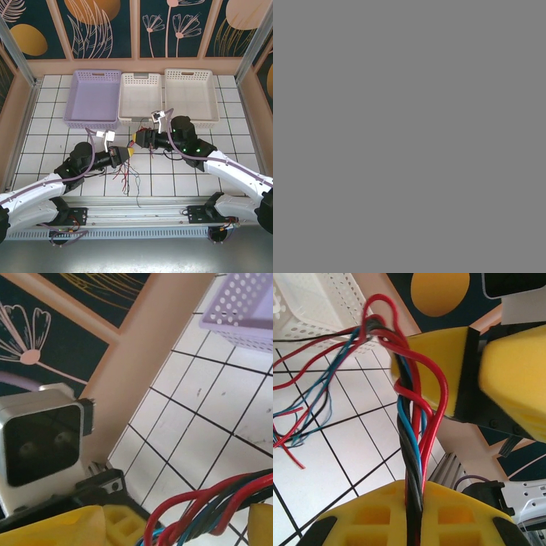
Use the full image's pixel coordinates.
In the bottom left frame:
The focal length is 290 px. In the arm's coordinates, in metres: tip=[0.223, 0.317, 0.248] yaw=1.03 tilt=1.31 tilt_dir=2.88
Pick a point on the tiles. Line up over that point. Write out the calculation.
Tiles: pixel (228, 425)
Spot straight below the gripper: (203, 528)
Gap right in the picture ≈ -0.116 m (measured parallel to the ground, though from here the point appears right of the landing spot)
Gap up in the picture ≈ 0.235 m
Picture right, in the arm's axes = (cos(yaw), sin(yaw)) = (cos(1.03), sin(1.03)) = (0.515, 0.857)
Picture up, in the arm's axes = (-sin(yaw), cos(yaw)) = (-0.857, 0.515)
Move = gap right × picture right + gap up × picture up = -0.116 × (0.515, 0.857) + 0.235 × (-0.857, 0.515) = (-0.261, 0.022) m
Target = tip + move = (0.223, 0.317) + (-0.261, 0.022) = (-0.038, 0.339) m
Distance to move = √((-0.261)² + 0.022²) = 0.262 m
Lined up to begin with (within 0.02 m)? 0.262 ≥ 0.02, so no
